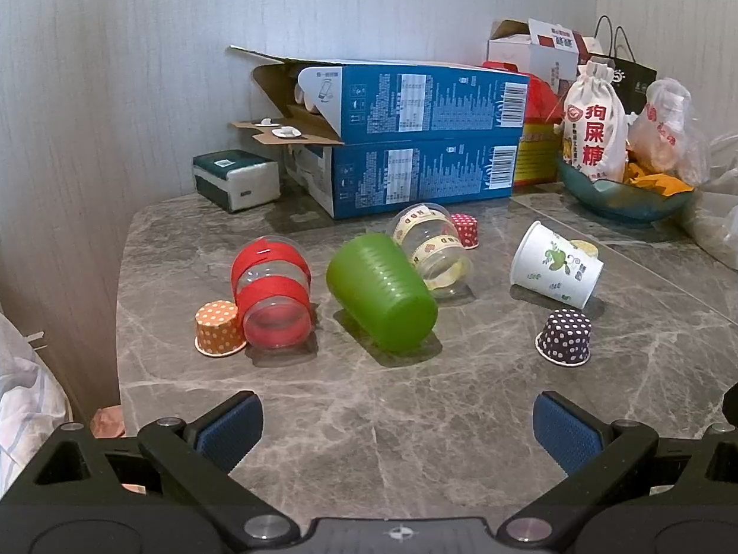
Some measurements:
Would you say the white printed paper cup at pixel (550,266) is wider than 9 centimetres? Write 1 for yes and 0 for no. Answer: 0
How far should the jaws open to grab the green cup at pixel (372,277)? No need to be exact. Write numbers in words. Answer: Six centimetres.
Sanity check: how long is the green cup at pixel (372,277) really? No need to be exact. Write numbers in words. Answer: Ten centimetres.
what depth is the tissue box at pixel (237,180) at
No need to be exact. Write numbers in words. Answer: Fifty-six centimetres.
